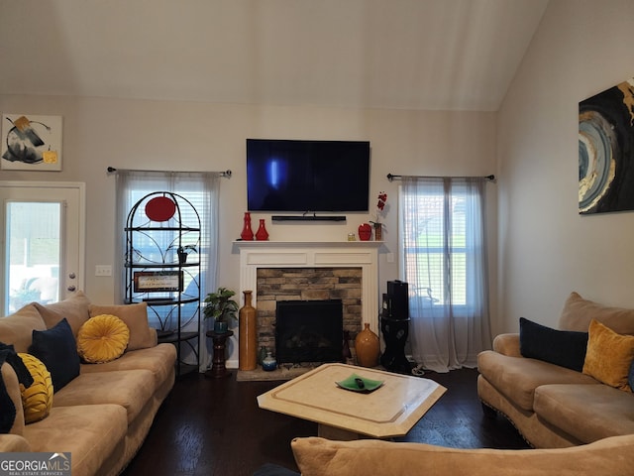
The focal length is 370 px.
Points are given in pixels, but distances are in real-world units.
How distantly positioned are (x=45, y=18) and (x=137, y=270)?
2576 mm

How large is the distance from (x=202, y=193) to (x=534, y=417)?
3604mm

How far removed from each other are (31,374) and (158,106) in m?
3.18

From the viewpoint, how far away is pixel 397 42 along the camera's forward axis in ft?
12.8

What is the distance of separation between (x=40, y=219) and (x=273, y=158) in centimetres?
259

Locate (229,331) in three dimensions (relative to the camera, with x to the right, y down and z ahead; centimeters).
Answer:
(-93, 99, 396)

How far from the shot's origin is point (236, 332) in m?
4.20

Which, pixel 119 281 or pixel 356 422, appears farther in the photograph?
pixel 119 281

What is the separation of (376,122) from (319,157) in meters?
0.83

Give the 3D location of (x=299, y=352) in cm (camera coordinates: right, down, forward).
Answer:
(-19, 126, 411)

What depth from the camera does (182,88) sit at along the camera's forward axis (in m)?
4.13

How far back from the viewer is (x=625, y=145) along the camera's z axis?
2.81 m

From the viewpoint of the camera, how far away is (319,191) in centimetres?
431

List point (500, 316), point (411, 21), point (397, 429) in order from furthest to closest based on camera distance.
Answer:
point (500, 316), point (411, 21), point (397, 429)

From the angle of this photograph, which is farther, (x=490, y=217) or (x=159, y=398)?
(x=490, y=217)

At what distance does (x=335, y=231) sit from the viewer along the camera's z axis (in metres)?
4.38

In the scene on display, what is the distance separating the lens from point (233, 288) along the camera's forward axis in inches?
167

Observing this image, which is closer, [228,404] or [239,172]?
[228,404]

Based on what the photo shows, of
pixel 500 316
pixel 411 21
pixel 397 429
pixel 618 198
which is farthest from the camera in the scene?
pixel 500 316

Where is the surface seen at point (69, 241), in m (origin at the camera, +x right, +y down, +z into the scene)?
(-2.67, 0.04, 4.05)

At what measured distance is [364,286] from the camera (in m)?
4.28

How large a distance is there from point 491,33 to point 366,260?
2.72m

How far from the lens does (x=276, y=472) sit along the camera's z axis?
114 centimetres
